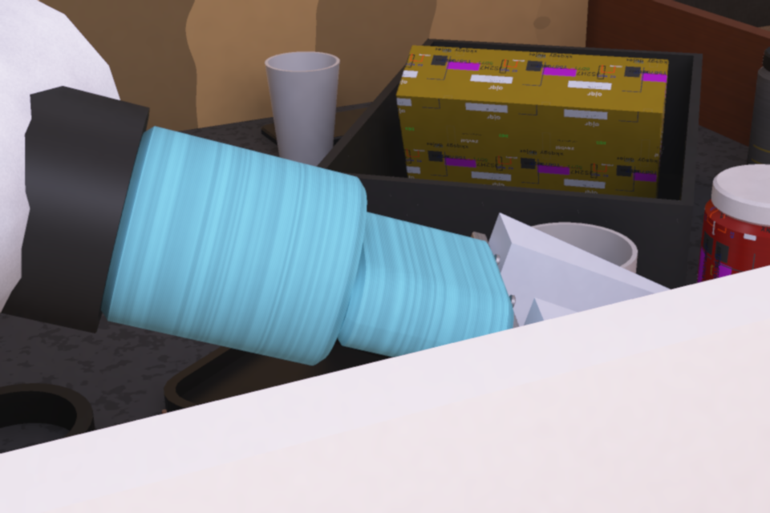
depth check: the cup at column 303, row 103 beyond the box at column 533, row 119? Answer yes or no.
Yes
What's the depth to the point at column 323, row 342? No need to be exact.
It's 41 centimetres away.
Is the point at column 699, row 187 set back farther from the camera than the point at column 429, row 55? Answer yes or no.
Yes
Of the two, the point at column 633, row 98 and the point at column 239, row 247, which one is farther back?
That's the point at column 633, row 98.
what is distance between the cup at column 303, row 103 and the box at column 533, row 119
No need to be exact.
Estimated: 30 centimetres.
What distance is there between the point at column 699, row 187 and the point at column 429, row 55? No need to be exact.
33 centimetres
